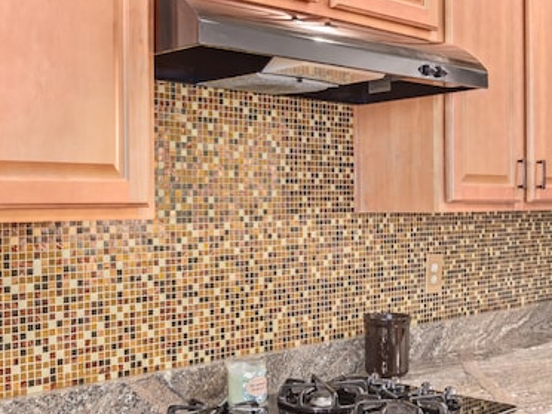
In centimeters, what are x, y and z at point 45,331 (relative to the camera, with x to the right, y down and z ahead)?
(-51, 27, 179)

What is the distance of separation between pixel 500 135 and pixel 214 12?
1.20 m

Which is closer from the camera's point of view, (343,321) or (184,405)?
(184,405)

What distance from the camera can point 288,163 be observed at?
90.5 inches

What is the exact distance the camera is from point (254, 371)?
1972 millimetres

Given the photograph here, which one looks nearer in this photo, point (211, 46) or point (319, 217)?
point (211, 46)

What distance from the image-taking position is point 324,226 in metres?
2.40

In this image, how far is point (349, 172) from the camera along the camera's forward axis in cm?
246

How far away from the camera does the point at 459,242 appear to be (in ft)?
9.27

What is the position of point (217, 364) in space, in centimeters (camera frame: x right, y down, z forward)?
(-15, 41, 208)

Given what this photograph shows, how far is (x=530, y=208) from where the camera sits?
2.58 m

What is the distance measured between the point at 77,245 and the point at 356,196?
3.12ft

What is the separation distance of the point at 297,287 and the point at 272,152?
399 mm

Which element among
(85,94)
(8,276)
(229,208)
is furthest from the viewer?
(229,208)

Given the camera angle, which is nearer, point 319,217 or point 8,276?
point 8,276

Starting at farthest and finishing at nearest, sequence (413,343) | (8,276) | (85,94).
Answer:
(413,343)
(8,276)
(85,94)

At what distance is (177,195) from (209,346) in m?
0.41

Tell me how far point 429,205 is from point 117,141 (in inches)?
42.6

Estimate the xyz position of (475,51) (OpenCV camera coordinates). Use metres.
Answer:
(0.60, -0.47, 2.36)

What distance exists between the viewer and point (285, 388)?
2.07 metres

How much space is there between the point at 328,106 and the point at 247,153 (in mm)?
361

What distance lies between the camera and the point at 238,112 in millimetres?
2169

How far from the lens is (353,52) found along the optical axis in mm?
1782
